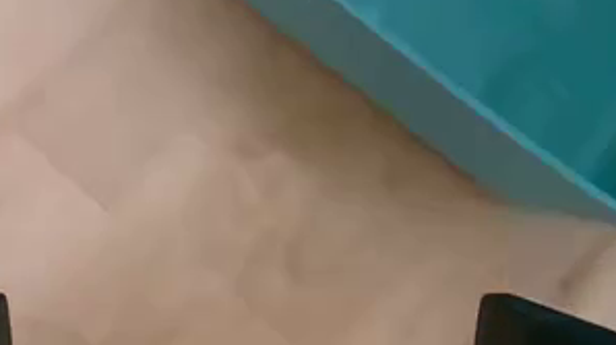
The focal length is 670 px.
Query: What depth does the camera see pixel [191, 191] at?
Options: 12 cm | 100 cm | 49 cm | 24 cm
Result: 24 cm
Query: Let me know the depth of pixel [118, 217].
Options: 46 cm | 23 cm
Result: 23 cm
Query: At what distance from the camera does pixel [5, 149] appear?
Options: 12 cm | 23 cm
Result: 23 cm
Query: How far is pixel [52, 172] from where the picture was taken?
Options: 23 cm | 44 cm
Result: 23 cm
